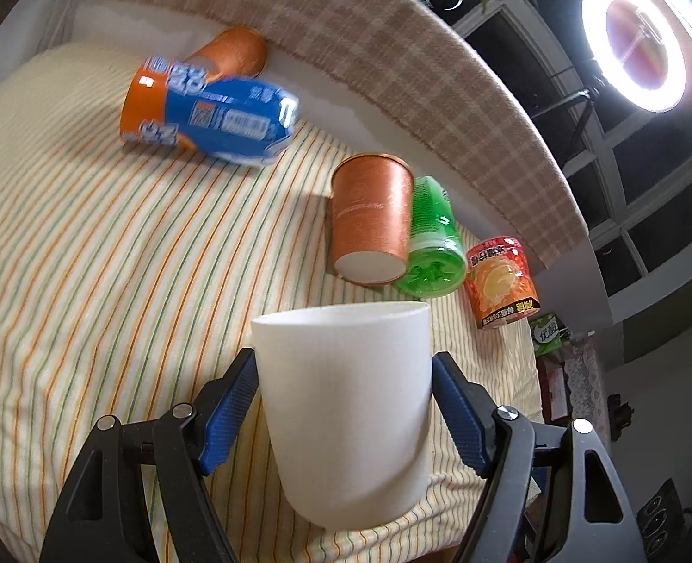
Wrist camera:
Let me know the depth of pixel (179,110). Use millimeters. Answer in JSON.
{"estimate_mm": 129}
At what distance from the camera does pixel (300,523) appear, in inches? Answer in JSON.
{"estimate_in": 4.4}
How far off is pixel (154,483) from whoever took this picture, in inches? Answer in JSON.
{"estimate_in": 3.2}
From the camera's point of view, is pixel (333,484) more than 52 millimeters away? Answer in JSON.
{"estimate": true}
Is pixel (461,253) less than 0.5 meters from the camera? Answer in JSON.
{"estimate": true}
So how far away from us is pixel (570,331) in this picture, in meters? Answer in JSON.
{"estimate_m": 0.735}
